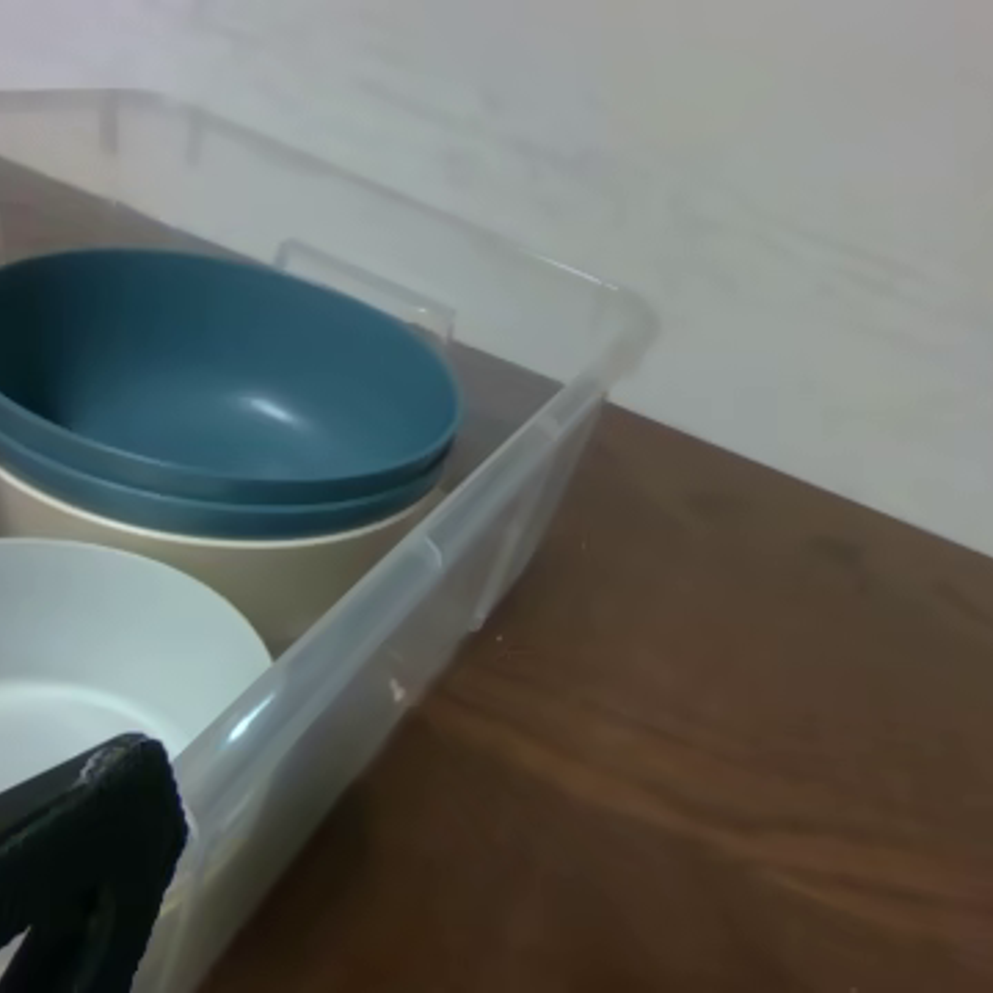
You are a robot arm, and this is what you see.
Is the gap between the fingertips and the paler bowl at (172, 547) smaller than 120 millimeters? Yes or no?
no
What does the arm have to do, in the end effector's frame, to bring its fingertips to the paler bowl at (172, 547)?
left 124 millimeters / down 52 millimeters / forward 158 millimeters
